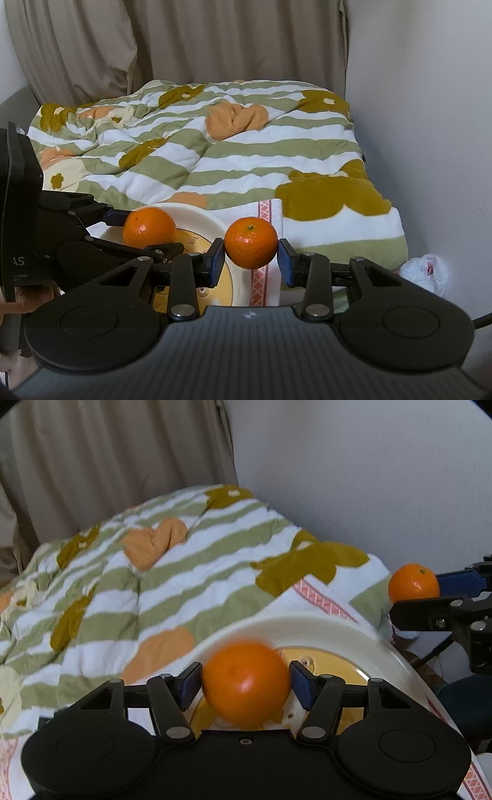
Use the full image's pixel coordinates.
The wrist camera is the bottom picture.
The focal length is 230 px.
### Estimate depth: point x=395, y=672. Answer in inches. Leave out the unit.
5.9

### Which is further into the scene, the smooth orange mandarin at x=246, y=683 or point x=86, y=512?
point x=86, y=512

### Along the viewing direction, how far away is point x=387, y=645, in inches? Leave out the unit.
6.3

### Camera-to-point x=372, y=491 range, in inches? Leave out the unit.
19.8

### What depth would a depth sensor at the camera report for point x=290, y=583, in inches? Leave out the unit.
15.7

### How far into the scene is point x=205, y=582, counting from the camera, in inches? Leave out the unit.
20.4

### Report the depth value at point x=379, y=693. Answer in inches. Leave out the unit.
3.2

